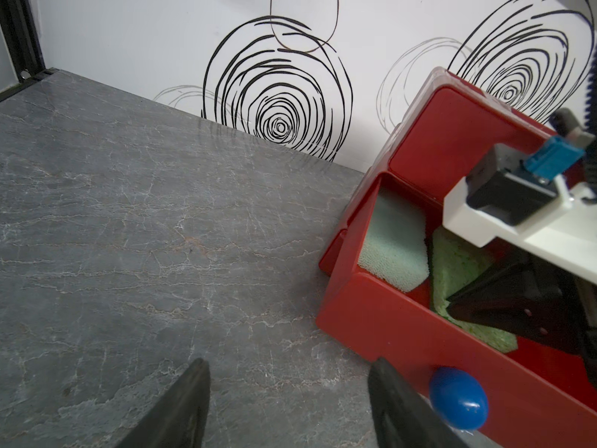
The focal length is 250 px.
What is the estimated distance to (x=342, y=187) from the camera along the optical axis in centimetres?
50.6

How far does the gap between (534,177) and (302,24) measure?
450 mm

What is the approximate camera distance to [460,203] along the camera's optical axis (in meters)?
0.151

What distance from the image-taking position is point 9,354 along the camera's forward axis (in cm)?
16.5

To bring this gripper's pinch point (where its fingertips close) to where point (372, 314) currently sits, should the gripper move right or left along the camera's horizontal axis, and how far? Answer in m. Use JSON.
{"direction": "right", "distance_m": 0.049}

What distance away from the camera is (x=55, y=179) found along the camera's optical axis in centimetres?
26.5

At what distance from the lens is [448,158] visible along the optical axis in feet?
0.675

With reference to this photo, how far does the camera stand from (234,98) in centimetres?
50.0

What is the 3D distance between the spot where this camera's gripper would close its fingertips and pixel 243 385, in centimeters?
14.6

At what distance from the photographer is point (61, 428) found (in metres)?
0.153

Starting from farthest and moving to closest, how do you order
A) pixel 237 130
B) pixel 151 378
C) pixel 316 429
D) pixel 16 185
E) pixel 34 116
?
1. pixel 237 130
2. pixel 34 116
3. pixel 16 185
4. pixel 316 429
5. pixel 151 378

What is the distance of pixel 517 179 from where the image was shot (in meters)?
0.132

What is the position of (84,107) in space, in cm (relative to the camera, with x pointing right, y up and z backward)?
(-32.0, 16.3, -36.1)

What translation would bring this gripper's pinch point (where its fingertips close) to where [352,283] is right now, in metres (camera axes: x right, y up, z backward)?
(0.035, 0.019, -0.051)

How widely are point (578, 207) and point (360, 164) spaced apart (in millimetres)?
518

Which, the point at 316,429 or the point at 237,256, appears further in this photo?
the point at 237,256

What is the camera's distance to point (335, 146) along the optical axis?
599 mm

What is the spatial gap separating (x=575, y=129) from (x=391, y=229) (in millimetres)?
142

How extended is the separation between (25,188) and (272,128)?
1.345 ft

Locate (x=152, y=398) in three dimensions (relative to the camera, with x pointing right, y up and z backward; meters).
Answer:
(-0.109, -0.121, -0.181)

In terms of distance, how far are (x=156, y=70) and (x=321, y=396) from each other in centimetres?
54.6

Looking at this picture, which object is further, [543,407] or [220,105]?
[220,105]

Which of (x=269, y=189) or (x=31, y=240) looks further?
(x=269, y=189)

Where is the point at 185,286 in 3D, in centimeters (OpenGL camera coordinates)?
(-11.4, -5.9, -24.6)

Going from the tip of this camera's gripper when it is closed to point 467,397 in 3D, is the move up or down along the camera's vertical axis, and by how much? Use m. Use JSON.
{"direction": "down", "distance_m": 0.036}

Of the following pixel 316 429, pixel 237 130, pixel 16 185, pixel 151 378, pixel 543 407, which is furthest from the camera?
pixel 237 130

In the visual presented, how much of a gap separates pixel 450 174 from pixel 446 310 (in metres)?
0.114
